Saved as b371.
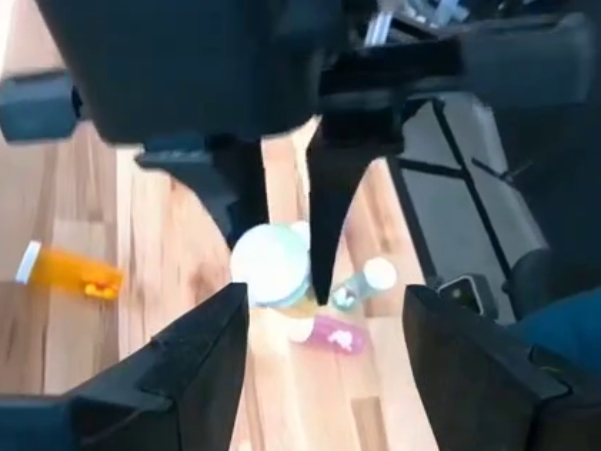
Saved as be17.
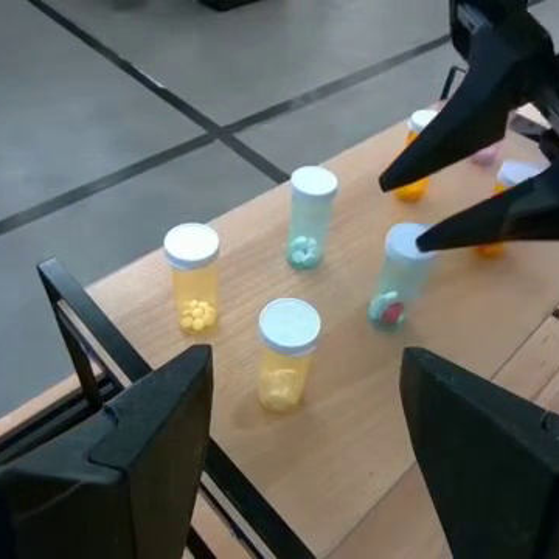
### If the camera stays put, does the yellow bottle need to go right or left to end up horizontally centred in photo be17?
right

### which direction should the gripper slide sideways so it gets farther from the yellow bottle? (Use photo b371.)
right

